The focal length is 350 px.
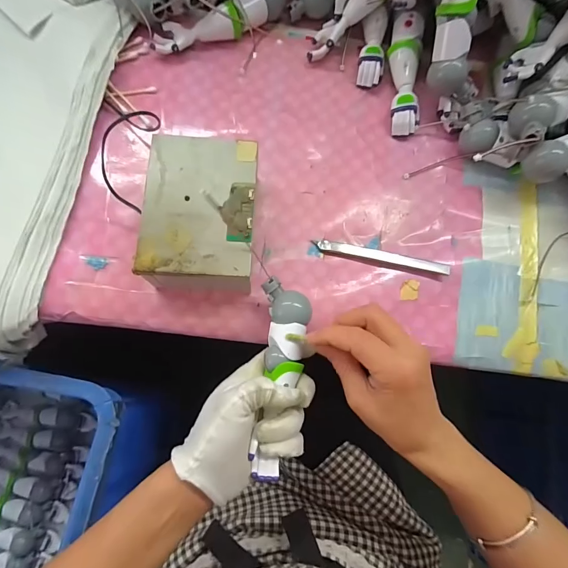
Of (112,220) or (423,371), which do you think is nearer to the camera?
(423,371)

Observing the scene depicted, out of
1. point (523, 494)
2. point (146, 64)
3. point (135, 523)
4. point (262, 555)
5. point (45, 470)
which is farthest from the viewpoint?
point (45, 470)

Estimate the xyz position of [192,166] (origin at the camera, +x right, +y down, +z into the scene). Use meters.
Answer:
(-0.078, -0.100, 0.302)

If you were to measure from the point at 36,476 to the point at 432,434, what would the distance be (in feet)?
2.249

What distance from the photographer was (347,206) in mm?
361

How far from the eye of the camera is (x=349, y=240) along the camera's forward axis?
1.152 feet

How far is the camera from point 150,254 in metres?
0.278

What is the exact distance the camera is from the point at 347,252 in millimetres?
347

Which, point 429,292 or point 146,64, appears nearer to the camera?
point 429,292

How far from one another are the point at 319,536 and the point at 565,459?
2.134 feet

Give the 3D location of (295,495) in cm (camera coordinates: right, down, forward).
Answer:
(1.4, 25.8, 41.7)

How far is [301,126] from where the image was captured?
0.377m

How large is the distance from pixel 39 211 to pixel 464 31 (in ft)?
1.405

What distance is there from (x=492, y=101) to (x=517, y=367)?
0.290 m

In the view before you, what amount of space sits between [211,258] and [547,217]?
35.3 centimetres

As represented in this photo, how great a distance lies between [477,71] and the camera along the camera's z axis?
0.421 meters

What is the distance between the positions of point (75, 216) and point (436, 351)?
1.221 feet

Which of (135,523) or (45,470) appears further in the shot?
(45,470)

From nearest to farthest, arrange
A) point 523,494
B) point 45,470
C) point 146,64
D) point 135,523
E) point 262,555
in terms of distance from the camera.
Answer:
point 135,523, point 523,494, point 262,555, point 146,64, point 45,470

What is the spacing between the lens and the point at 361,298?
33.8cm

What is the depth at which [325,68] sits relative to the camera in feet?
1.312

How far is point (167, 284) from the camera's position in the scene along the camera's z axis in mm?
326

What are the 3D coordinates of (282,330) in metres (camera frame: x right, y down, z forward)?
(-0.001, 0.039, 0.293)
